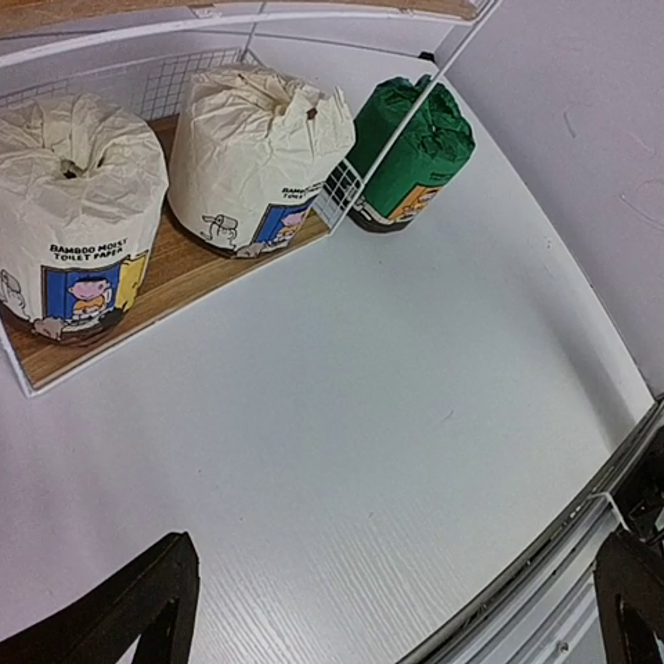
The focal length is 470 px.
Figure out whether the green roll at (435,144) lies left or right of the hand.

Right

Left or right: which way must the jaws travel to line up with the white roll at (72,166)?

Left

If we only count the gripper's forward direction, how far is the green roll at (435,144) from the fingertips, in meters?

0.383 meters

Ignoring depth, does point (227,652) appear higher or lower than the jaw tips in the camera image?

Lower

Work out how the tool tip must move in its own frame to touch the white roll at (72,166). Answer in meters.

0.188 meters to the left / 0.077 meters up / 0.172 meters forward

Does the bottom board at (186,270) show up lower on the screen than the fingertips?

No

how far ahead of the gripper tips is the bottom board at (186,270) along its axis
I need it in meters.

0.258 meters

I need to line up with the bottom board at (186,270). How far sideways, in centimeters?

16.4 centimeters to the left

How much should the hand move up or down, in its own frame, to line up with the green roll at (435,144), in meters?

0.060 meters up

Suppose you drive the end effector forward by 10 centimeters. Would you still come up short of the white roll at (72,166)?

Yes

